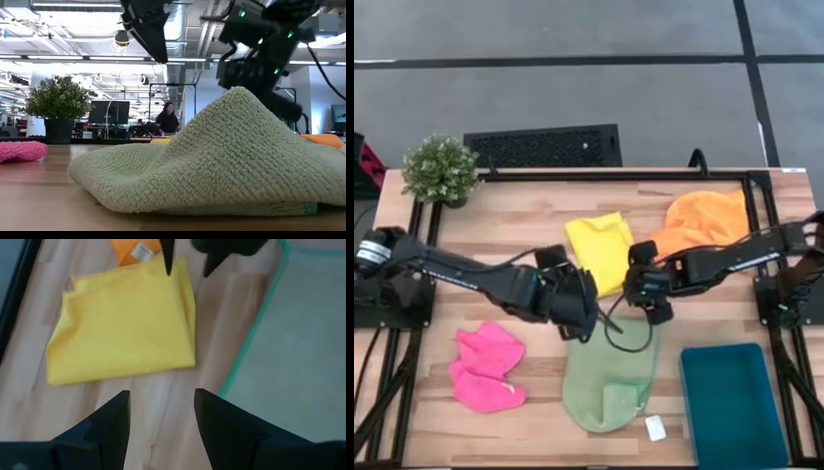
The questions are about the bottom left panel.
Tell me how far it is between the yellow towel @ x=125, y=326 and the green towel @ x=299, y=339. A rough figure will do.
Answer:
About 21 centimetres
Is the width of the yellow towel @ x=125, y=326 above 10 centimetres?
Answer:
Yes
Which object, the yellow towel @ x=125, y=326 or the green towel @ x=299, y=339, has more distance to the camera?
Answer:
The yellow towel
